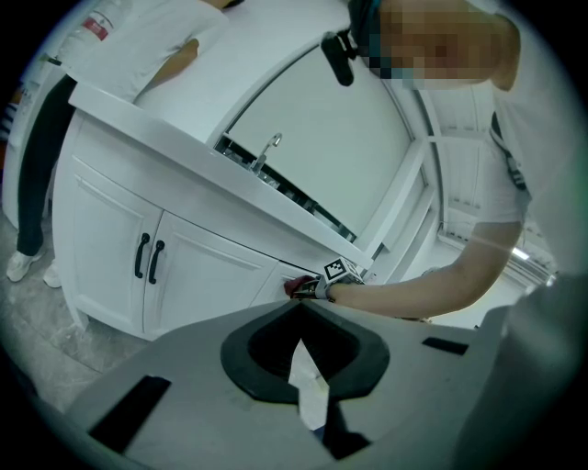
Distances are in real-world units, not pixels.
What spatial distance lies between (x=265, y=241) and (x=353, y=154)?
1.17 metres

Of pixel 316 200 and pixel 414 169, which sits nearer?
pixel 316 200

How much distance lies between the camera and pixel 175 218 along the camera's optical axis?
8.60 inches

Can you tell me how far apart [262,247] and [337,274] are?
20.0 cm

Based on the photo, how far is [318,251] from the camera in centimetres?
41.1

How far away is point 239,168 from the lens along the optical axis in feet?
0.69

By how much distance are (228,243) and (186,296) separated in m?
0.19

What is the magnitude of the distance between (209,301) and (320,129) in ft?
3.84

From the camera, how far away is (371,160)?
1179 mm

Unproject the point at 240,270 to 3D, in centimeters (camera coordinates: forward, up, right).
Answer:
(32.2, -9.4, -13.9)

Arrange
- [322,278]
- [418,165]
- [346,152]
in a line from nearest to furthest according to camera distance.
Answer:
1. [322,278]
2. [346,152]
3. [418,165]

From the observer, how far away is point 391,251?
80.85 inches

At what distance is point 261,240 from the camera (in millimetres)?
319

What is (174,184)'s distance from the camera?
0.648ft

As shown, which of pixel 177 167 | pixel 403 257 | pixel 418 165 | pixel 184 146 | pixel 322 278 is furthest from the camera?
pixel 403 257

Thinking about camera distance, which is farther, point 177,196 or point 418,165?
point 418,165

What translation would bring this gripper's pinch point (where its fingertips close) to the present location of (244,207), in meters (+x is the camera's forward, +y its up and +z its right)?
(0.165, 0.105, -0.115)

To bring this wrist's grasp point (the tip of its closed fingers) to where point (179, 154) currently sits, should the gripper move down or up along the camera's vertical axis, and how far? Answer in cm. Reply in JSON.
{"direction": "up", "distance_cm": 17.4}

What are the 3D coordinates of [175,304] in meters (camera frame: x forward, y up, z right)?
(0.271, -0.190, -0.317)

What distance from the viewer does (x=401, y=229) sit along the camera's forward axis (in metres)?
1.97

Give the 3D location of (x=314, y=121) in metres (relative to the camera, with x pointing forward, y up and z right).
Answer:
(0.836, 0.799, 0.129)

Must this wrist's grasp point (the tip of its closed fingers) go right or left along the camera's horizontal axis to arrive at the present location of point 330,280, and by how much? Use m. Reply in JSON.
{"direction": "right", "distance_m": 0.077}

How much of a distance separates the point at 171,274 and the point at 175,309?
125mm

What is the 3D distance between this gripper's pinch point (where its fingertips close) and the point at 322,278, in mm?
258

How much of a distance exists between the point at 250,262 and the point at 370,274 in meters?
2.35

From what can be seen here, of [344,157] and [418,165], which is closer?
[344,157]

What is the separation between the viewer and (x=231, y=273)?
31.4cm
